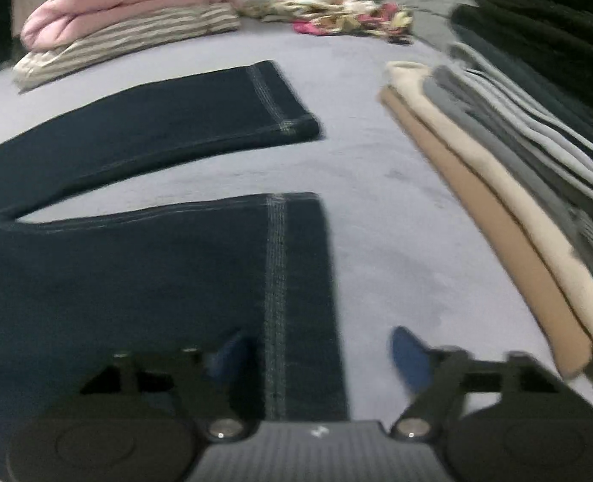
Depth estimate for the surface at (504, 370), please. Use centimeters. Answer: 7.0 cm.
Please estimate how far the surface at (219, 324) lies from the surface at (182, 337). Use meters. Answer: 0.021 m.
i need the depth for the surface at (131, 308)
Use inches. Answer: 6.6 in.
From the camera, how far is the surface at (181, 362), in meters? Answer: 0.084 m.
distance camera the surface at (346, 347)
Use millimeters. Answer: 165 mm.
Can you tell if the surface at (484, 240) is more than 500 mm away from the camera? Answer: No.
